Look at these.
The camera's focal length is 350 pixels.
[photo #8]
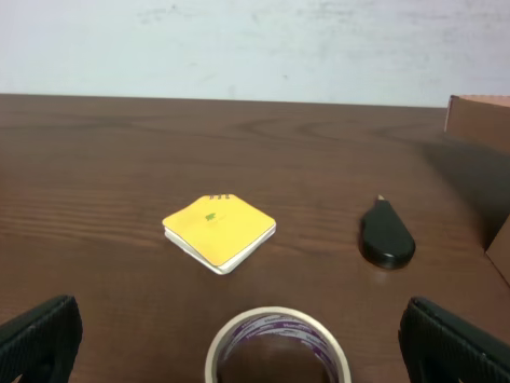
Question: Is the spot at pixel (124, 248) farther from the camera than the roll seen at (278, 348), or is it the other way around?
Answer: the spot at pixel (124, 248)

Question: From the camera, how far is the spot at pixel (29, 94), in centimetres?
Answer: 61.2 centimeters

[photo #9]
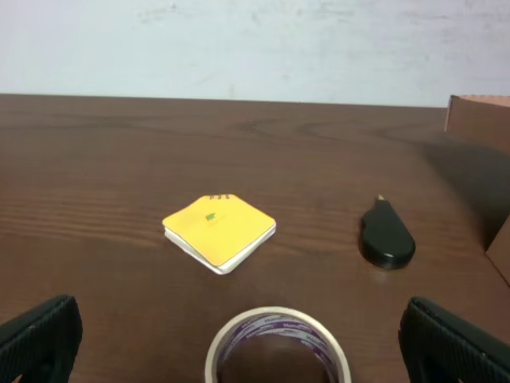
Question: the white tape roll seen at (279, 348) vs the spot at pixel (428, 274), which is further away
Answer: the spot at pixel (428, 274)

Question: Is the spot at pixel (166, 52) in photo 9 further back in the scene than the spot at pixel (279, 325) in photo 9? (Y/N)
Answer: Y

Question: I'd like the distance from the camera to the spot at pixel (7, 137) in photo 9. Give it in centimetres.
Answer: 48.5 centimeters

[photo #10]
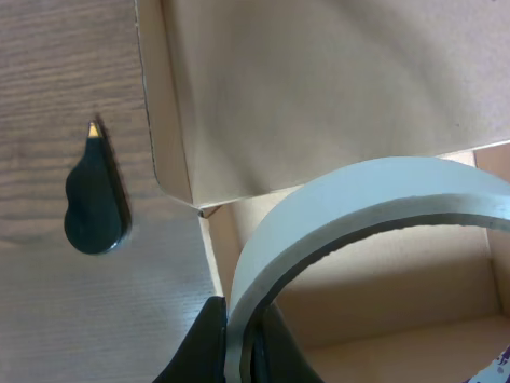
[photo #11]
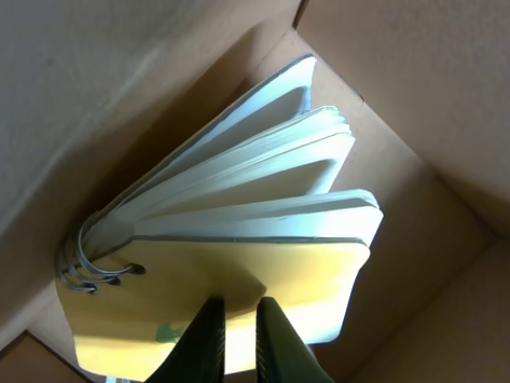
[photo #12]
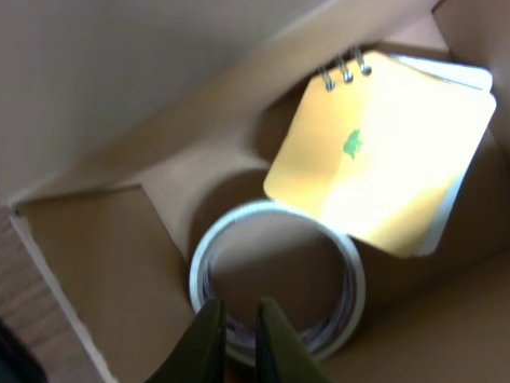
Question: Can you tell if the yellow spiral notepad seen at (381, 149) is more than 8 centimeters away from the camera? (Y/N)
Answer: Y

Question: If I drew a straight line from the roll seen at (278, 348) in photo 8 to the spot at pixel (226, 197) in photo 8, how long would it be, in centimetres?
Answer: 16.2 centimeters

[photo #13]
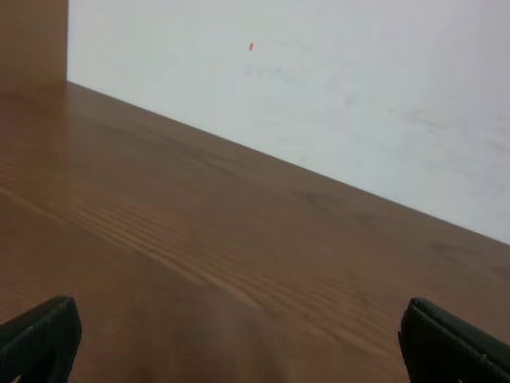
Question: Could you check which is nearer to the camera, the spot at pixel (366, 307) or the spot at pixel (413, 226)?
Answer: the spot at pixel (366, 307)

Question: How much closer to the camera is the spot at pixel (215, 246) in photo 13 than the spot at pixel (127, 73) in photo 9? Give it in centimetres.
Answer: 19.9 centimeters

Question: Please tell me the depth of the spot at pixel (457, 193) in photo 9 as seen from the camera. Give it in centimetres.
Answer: 41.6 centimeters

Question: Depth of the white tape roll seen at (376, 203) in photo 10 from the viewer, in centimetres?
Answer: 6.6 centimeters

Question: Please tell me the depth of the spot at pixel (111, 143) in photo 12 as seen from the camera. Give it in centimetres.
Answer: 10.8 centimeters

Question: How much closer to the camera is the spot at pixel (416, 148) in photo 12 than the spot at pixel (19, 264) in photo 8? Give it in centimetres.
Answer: 14.8 centimeters

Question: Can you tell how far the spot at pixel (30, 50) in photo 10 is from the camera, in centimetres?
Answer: 25.8 centimeters

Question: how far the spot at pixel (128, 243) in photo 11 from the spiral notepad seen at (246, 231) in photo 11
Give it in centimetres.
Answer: 2.9 centimeters

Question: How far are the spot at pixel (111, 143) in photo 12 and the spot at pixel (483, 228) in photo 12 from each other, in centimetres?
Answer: 19.0 centimeters

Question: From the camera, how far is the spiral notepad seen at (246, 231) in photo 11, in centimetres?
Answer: 8.9 centimeters

